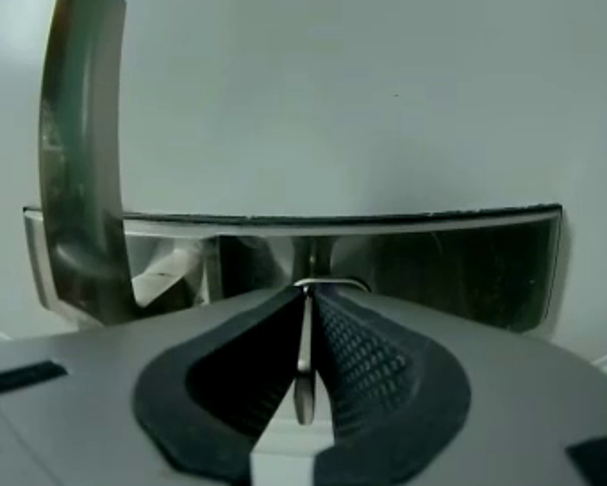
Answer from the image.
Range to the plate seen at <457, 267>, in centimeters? About 12.0 cm.
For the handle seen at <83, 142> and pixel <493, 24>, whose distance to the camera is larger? Pixel <493, 24>.
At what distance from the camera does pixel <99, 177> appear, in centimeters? About 7.2 cm.
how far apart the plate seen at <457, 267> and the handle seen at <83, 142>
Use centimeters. About 15.5 cm.
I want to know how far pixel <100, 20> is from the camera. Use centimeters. About 5.5 cm.
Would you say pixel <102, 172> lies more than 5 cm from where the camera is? Yes.
